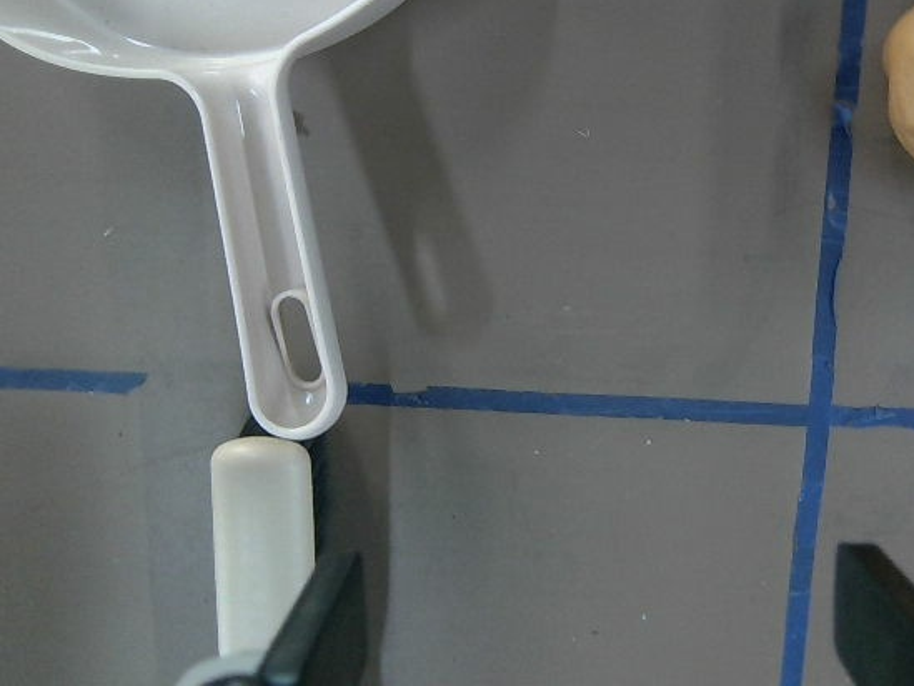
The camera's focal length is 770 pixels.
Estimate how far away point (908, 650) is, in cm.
11.7
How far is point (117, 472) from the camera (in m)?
0.356
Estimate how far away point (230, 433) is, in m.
0.352
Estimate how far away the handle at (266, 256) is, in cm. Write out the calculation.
Actual span ≈ 12.8 cm
Edge pixels: (232, 67), (300, 439)
Apparent span = sqrt((300 - 232)^2 + (439 - 67)^2) = 378 px
Depth = focal length * actual span / apparent span = 770 * 12.8 / 378 = 26.1 cm
